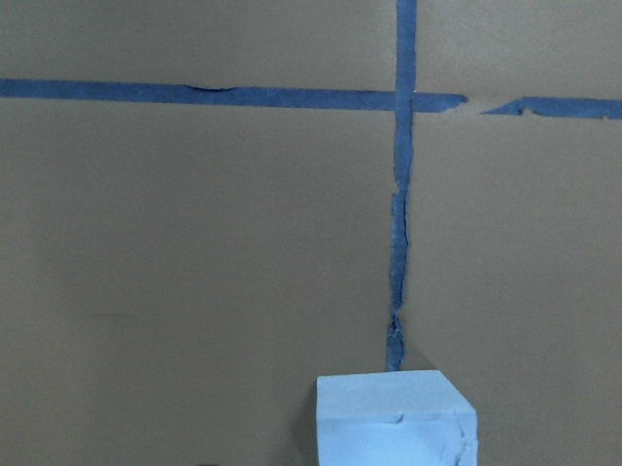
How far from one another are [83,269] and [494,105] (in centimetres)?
22.6

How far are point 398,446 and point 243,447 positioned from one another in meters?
0.093

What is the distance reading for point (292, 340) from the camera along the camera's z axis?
0.224 meters

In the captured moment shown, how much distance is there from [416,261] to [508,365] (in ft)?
0.224

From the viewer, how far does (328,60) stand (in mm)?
233

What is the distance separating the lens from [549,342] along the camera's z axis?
223 millimetres

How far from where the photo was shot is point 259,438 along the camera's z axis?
222 mm

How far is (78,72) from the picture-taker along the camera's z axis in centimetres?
23.6

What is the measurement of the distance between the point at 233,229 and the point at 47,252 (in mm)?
97

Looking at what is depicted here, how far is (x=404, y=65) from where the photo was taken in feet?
0.762

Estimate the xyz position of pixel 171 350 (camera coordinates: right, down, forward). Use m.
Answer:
(-0.070, 0.060, 0.225)

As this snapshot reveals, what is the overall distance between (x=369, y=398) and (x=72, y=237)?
16.7cm

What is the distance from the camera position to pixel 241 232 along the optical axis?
0.228 m

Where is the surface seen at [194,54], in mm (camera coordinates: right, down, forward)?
(-61, -93, 235)

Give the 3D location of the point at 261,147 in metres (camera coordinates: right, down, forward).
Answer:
(-0.026, -0.043, 0.231)

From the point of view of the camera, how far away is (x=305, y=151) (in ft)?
0.755

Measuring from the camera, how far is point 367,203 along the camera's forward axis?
228mm

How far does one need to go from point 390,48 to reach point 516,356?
169mm
